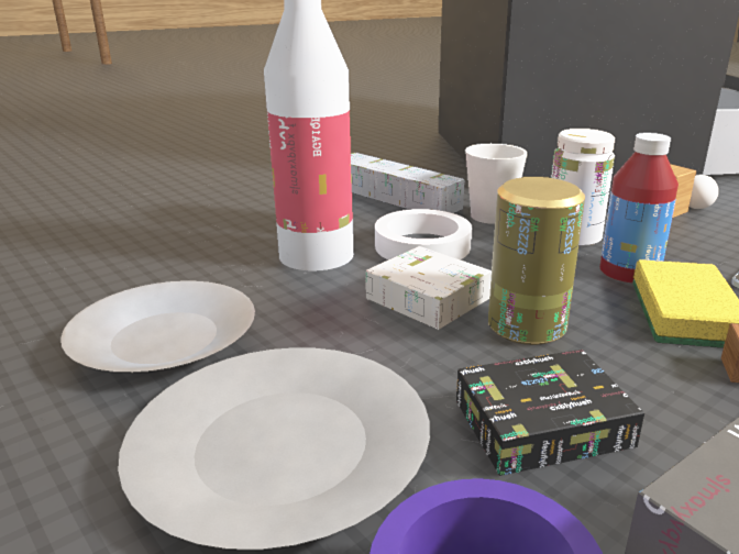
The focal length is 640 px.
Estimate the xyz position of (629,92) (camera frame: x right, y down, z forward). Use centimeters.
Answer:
(33.9, -24.0, 81.6)

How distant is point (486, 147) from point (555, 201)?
33.0cm

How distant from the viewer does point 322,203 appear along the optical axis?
0.612 meters

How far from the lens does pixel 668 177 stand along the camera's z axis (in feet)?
1.857

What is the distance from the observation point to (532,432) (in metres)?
0.369

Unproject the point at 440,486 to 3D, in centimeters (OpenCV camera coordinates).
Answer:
(3.4, 10.0, 30.6)

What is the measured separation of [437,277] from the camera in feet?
1.825

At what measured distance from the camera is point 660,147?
1.838 ft

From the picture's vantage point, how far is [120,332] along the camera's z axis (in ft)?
1.744

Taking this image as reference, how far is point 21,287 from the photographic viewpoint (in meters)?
0.618

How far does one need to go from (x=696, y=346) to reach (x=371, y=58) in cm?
180.4

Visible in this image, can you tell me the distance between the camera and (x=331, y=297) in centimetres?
58.9

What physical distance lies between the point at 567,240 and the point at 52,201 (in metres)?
0.660

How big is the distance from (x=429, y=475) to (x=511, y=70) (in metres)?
0.570

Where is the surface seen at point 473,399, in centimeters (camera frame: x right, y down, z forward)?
(6.7, 7.8, 40.7)

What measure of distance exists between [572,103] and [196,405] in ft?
2.026

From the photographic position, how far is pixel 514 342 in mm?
512

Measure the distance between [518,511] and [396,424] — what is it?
0.123 metres
